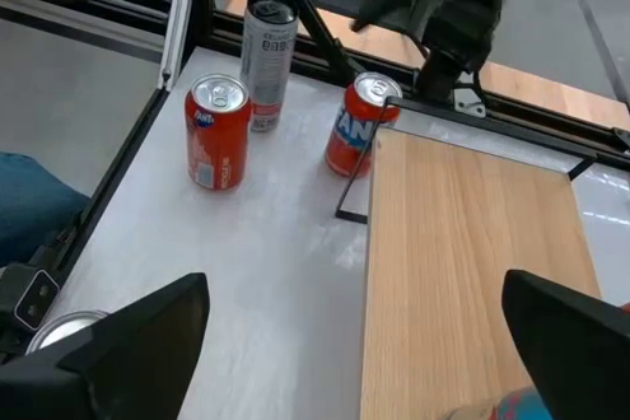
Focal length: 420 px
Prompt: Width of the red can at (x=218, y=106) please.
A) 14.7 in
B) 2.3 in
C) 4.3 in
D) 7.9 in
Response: B

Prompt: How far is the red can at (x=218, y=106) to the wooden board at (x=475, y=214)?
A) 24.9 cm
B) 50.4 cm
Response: A

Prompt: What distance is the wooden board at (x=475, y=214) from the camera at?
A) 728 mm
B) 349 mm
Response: B

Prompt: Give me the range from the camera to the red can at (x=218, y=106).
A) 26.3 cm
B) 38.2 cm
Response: B

